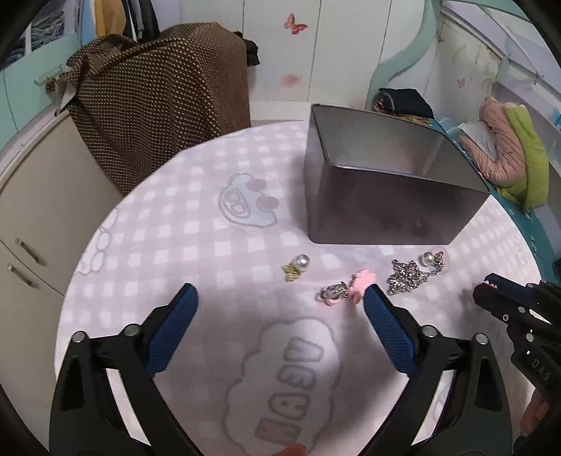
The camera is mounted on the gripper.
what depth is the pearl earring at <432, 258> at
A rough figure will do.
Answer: The image puts the pearl earring at <432, 258> at a depth of 0.14 metres.
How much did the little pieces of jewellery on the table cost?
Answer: Can't tell from the photo.
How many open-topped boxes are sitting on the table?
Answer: Just one.
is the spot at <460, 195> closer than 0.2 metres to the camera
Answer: Yes
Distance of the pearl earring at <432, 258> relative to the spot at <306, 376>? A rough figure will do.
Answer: The distance separating the spot at <306, 376> and the pearl earring at <432, 258> is roughly 0.13 metres.
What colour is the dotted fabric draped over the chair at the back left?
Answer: It's brown with small light dots.
